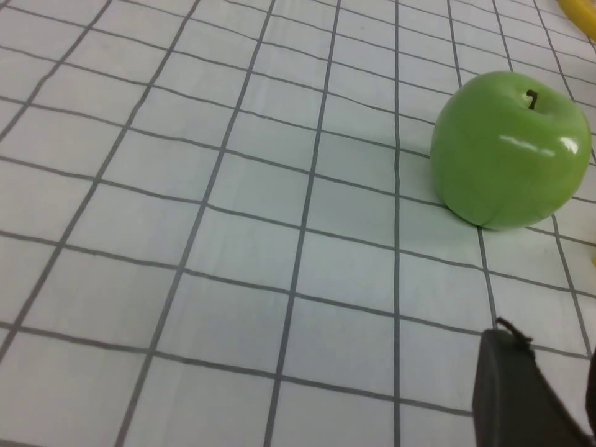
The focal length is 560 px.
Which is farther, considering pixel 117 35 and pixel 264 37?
pixel 264 37

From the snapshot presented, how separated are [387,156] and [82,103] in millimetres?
166

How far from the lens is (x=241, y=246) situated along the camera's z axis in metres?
0.259

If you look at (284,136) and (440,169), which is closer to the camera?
(440,169)

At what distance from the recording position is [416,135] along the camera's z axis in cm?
34.9

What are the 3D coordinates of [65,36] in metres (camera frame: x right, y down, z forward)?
(-0.132, -0.107, 0.333)

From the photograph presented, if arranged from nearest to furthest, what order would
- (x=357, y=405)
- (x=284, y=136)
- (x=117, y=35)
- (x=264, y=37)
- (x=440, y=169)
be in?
(x=357, y=405), (x=440, y=169), (x=284, y=136), (x=117, y=35), (x=264, y=37)

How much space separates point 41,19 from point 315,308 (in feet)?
0.783

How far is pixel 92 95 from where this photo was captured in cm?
30.4

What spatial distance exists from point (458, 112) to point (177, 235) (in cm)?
14.7

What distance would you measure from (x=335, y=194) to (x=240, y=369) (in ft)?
0.372

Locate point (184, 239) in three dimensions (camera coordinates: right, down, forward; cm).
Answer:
(-5.1, 0.7, 25.4)

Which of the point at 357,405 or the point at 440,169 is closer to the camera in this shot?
the point at 357,405

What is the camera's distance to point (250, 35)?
38.1 centimetres

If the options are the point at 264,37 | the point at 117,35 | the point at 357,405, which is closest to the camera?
the point at 357,405

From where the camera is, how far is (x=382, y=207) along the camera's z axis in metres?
0.296

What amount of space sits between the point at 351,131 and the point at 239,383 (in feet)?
0.576

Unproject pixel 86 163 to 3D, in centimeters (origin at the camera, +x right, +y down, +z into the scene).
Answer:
(-9.8, -2.8, 27.2)

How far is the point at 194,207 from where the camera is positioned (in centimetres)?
26.8

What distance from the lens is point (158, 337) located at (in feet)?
0.722

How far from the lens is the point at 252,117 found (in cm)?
32.3

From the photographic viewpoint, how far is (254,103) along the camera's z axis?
0.332 metres

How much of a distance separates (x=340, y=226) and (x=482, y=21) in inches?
12.08
